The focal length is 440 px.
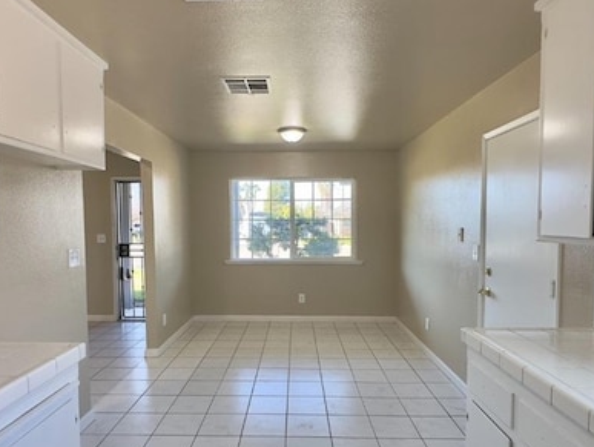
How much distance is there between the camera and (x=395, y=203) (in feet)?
20.6

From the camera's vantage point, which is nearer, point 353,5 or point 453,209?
point 353,5

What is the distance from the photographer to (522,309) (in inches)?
110

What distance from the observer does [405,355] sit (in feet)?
15.5

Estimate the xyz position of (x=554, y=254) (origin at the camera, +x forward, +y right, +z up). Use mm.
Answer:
(2459, 1410, -174)

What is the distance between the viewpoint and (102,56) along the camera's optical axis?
259 cm

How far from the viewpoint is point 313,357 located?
469 centimetres

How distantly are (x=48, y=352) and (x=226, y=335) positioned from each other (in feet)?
13.1

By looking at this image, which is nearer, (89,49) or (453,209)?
(89,49)

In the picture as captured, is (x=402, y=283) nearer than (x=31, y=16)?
No

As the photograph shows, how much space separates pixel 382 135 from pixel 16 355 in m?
4.44

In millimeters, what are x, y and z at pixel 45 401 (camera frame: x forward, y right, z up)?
(1520, -889, -631)

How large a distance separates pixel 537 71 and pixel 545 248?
1002 millimetres

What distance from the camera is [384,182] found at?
629 cm

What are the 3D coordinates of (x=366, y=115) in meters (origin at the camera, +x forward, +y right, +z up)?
(4.22, 0.64, 0.99)

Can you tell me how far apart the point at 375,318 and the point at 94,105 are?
191 inches

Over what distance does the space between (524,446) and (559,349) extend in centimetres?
42

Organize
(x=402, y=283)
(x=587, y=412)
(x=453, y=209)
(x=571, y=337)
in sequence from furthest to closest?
(x=402, y=283)
(x=453, y=209)
(x=571, y=337)
(x=587, y=412)

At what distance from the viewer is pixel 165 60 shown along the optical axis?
2.67m

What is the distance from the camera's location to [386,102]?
3720 millimetres

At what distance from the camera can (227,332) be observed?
5.69 meters

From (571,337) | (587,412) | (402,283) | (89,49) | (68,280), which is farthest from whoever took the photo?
(402,283)

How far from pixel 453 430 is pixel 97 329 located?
4699 mm
